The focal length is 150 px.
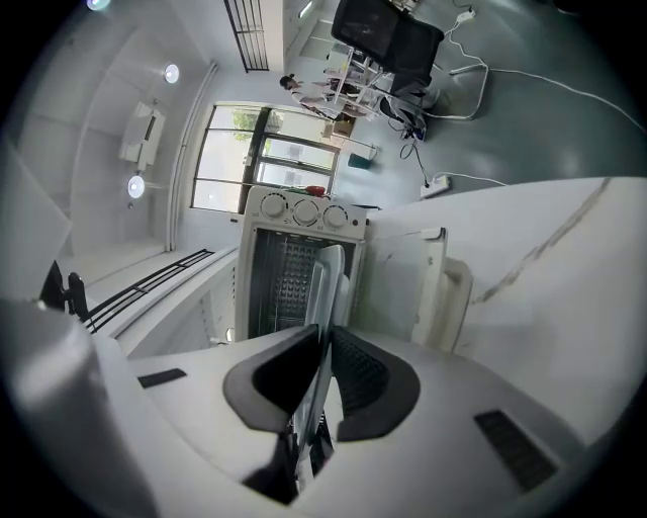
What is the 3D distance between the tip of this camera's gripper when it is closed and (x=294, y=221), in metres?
0.23

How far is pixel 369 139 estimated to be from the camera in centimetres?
222.7

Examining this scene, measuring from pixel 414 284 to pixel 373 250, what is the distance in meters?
0.14

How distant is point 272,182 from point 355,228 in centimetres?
460.0

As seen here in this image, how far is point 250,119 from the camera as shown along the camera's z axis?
133.82 inches

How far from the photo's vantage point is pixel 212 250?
4049 mm

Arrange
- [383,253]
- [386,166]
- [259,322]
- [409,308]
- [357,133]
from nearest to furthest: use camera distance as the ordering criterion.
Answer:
[409,308]
[383,253]
[259,322]
[386,166]
[357,133]

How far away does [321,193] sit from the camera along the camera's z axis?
412.0cm

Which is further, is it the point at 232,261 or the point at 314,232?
the point at 232,261

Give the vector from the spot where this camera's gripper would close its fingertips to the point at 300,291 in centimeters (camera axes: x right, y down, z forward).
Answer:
(-5.2, 3.4, 23.8)

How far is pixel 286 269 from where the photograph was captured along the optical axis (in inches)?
13.08

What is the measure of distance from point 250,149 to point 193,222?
2.77 metres

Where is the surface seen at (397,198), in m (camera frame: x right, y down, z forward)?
(0.733, -0.570, 1.440)

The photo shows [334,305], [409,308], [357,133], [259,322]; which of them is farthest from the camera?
[357,133]

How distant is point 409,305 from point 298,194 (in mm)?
280

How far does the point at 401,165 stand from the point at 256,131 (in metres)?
4.50

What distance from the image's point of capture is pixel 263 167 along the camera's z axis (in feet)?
12.95

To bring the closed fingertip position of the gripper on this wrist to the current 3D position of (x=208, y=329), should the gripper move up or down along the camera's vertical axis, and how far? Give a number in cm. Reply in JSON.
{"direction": "down", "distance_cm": 168.4}

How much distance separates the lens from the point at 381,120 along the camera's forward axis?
1832 millimetres

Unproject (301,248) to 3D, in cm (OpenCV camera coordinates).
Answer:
(-5.5, -1.3, 34.0)

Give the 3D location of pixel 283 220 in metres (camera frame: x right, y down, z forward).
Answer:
(-0.085, -0.068, 0.293)

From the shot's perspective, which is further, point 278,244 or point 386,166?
point 386,166

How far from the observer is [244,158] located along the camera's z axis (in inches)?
147.76

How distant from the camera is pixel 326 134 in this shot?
365.0cm

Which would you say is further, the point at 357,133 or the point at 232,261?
the point at 232,261

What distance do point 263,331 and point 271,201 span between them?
11.67 inches

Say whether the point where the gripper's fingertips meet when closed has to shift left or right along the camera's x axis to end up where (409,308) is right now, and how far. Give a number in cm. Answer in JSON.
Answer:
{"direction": "right", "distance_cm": 12.7}
